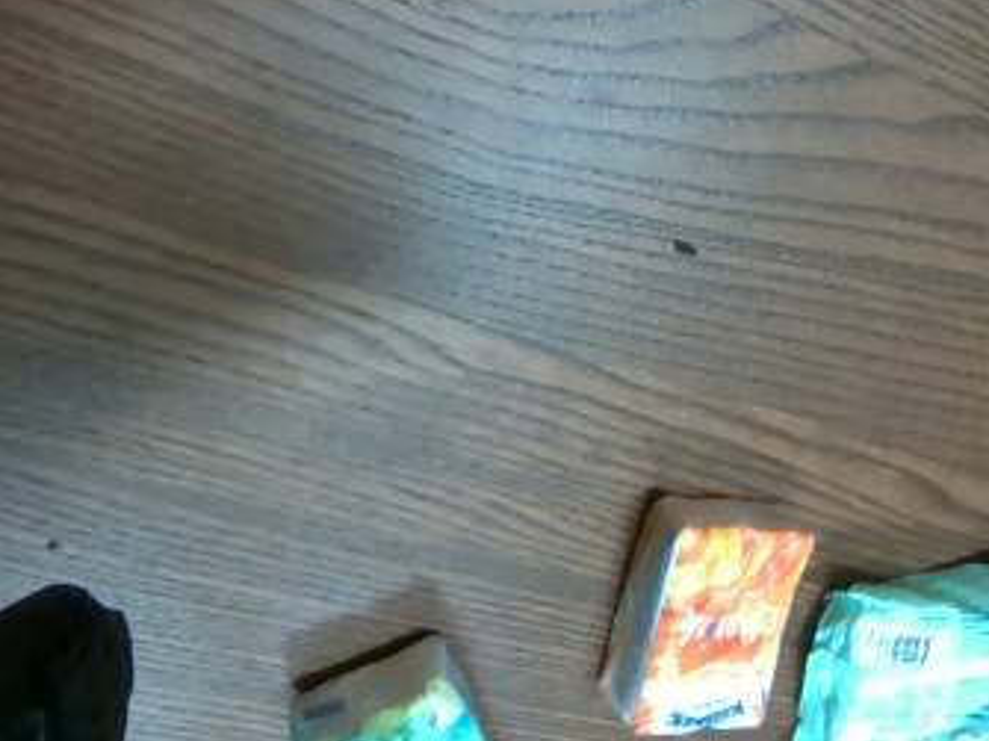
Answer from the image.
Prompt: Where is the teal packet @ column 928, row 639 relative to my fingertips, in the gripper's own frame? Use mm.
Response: The gripper should go 129 mm to the right, 184 mm down and 183 mm forward.

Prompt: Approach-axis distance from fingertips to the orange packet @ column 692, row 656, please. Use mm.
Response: I'd say 156 mm.

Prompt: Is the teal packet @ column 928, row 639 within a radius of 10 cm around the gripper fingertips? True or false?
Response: False.

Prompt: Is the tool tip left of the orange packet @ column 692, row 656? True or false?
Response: True.

